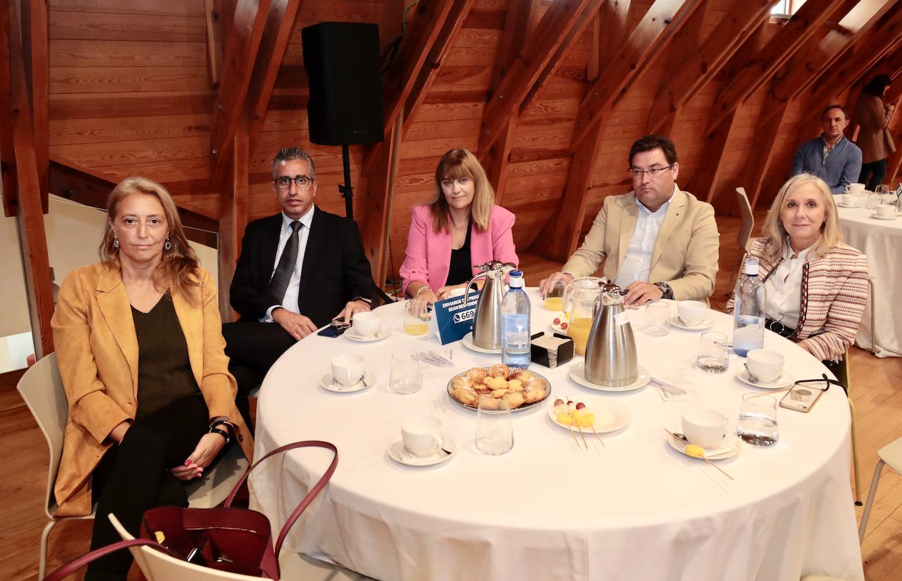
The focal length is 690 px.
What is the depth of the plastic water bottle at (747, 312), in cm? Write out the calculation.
Opposite edges: (749, 256), (745, 356)
Physical span ~ 29.0 cm
Span in pixels = sqrt((749 - 745)**2 + (356 - 256)**2) = 100 px
Depth = focal length * physical span / span in pixels = 690 * 29.0 / 100 = 200.1 cm
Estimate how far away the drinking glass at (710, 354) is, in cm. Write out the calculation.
Opposite edges: (712, 331), (712, 372)
Physical span ~ 11.0 cm
Span in pixels = 372 - 331 = 41 px
Depth = focal length * physical span / span in pixels = 690 * 11.0 / 41 = 185.1 cm
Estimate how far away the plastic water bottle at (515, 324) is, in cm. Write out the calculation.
Opposite edges: (515, 269), (515, 367)
Physical span ~ 26.5 cm
Span in pixels = 367 - 269 = 98 px
Depth = focal length * physical span / span in pixels = 690 * 26.5 / 98 = 186.6 cm
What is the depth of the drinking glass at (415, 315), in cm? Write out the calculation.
Opposite edges: (410, 300), (410, 335)
Physical span ~ 11.6 cm
Span in pixels = 335 - 300 = 35 px
Depth = focal length * physical span / span in pixels = 690 * 11.6 / 35 = 228.7 cm
